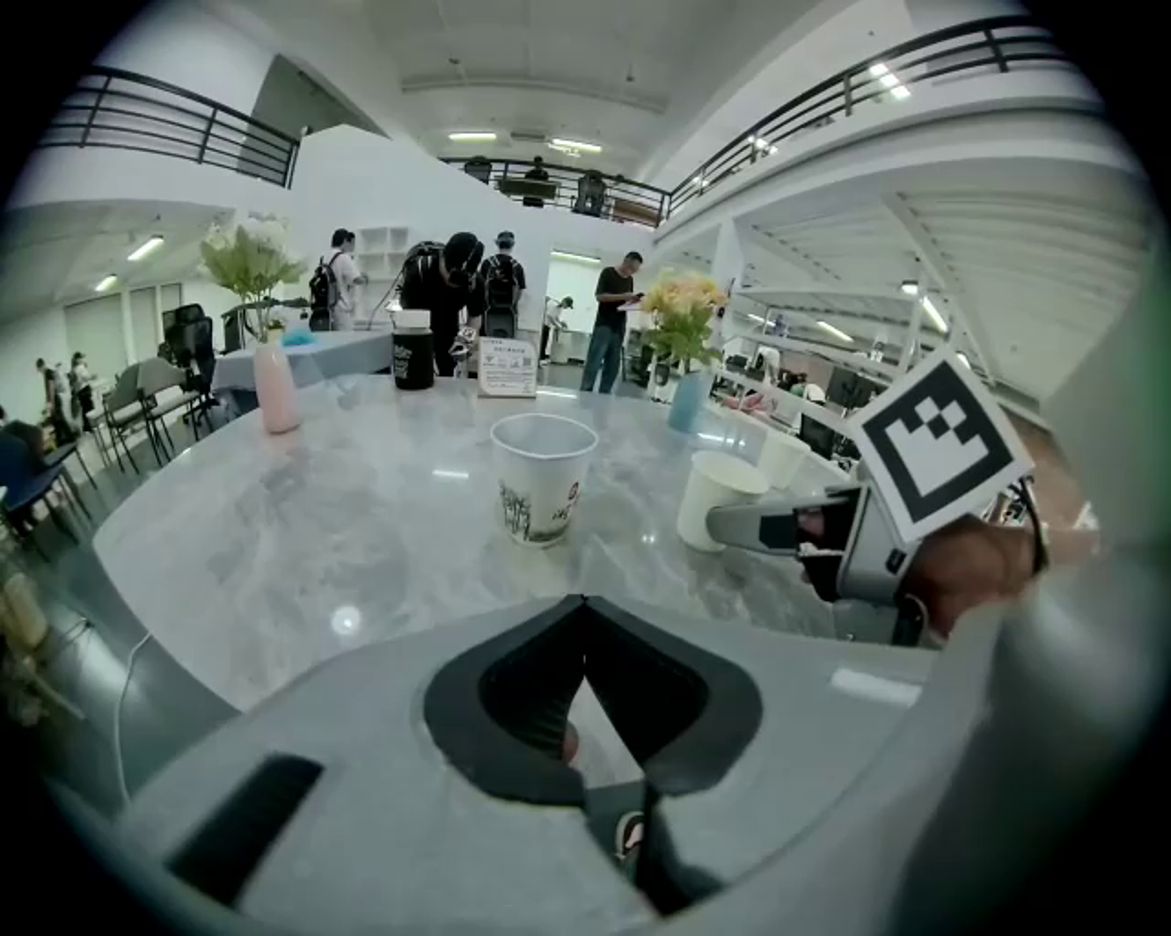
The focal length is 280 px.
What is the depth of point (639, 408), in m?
0.64
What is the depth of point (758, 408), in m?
3.17
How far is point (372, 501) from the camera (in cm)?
21.4
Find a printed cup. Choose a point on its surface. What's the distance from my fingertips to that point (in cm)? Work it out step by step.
Where the fingertips would meet: at (605, 587), depth ≈ 11.0 cm
Printed cup: at (542, 476), depth ≈ 17.1 cm
Forward = object depth - fingertip depth = 17.1 - 11.0 = 6.1 cm
Right of the fingertips ≈ -3.5 cm
Down from the fingertips ≈ -4.4 cm
Distance = √(forward² + right² + down²) = √(6.1² + (-3.5)² + (-4.4)²) = 8.3 cm
